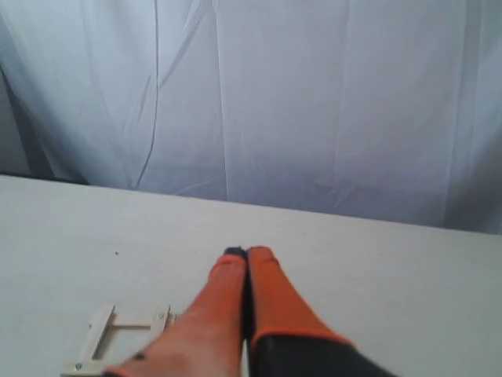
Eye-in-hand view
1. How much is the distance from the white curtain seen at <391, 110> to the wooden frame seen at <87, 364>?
Looks like 25.1 inches.
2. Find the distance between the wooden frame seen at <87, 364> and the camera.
Roughly 18.2 inches from the viewpoint.
